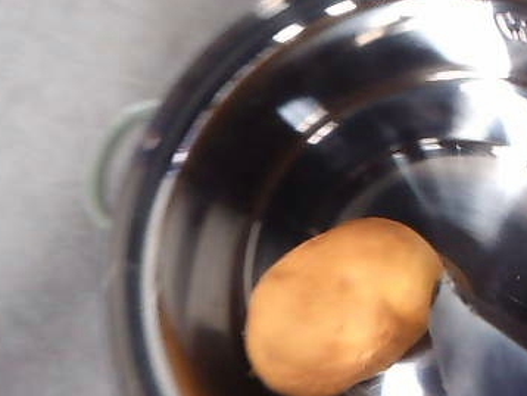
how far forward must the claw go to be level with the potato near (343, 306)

Around 10.5 centimetres forward.

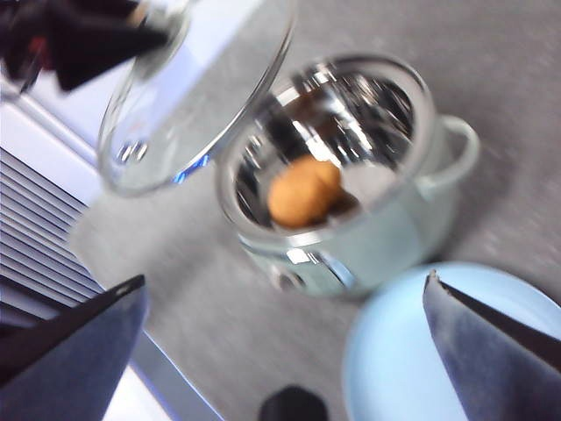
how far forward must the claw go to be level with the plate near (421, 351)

Around 18.2 centimetres forward.

